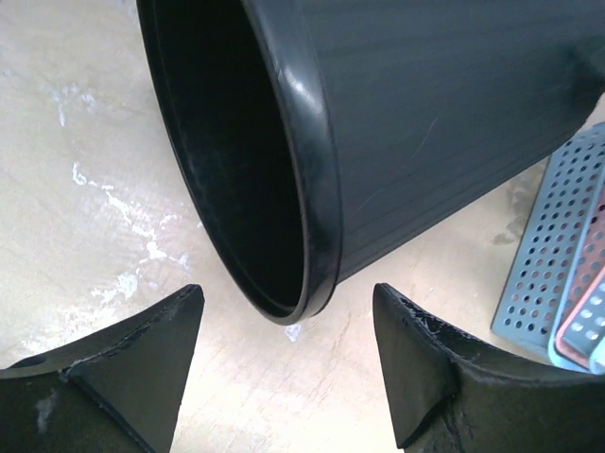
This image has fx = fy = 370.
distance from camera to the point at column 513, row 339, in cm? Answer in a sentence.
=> The camera sees the point at column 513, row 339 at a depth of 41 centimetres.
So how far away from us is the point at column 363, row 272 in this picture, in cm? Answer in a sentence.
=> The point at column 363, row 272 has a depth from the camera of 38 centimetres.
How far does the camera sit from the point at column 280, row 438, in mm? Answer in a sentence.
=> In this image, the depth of the point at column 280, row 438 is roughly 350 millimetres.
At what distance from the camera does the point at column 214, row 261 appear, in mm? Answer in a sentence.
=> In this image, the depth of the point at column 214, row 261 is roughly 335 millimetres.
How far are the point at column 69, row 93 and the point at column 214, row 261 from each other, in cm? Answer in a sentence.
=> A string stretched from the point at column 69, row 93 to the point at column 214, row 261 would measure 18 centimetres.
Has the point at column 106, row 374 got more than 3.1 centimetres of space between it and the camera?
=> yes
